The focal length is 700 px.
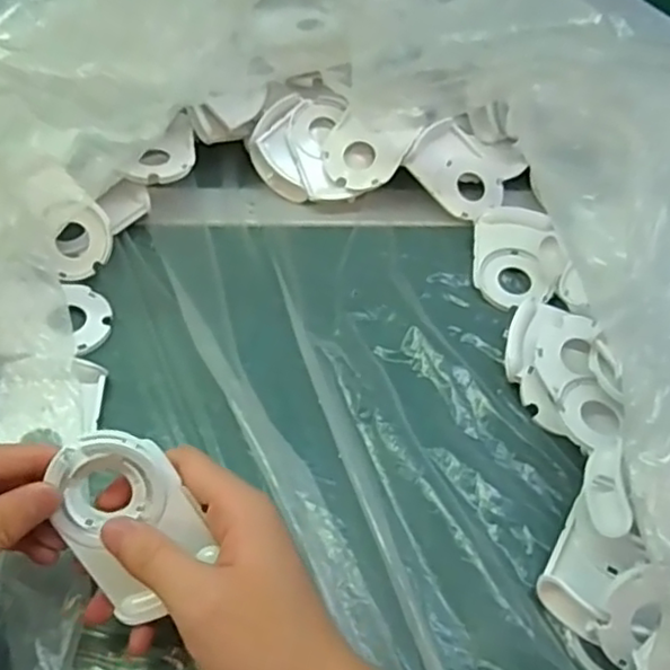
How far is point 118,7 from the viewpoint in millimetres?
418

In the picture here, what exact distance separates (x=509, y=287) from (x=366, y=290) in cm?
10.3

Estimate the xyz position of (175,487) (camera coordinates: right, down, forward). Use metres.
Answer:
(-0.070, 0.067, 0.308)

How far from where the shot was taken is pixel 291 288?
0.468 metres

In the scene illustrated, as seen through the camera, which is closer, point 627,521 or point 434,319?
point 627,521

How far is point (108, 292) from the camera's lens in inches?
18.18

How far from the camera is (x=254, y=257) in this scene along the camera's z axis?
485mm

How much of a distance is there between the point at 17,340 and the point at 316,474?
18.4cm

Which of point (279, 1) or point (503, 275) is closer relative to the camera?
point (503, 275)

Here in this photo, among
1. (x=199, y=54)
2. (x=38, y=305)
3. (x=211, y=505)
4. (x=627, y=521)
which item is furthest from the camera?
(x=199, y=54)

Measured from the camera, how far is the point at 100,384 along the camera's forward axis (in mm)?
411

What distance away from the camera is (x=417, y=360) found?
440 mm

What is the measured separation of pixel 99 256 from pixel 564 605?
1.156 feet

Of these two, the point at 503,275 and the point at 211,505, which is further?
the point at 503,275

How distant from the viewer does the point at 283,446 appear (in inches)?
15.33

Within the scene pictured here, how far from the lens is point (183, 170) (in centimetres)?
50.0

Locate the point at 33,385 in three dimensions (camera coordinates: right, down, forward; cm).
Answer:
(-16.7, 2.8, 38.7)

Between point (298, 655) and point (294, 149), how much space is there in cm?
37.2

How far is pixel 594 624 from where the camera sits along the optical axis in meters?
0.330

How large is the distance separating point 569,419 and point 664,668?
0.456 ft

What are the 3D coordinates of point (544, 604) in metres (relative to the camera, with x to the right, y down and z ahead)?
(0.105, 0.135, 0.350)

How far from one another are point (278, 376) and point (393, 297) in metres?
0.105

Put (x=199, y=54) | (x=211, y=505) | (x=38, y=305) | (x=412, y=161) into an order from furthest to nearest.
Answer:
1. (x=412, y=161)
2. (x=199, y=54)
3. (x=38, y=305)
4. (x=211, y=505)
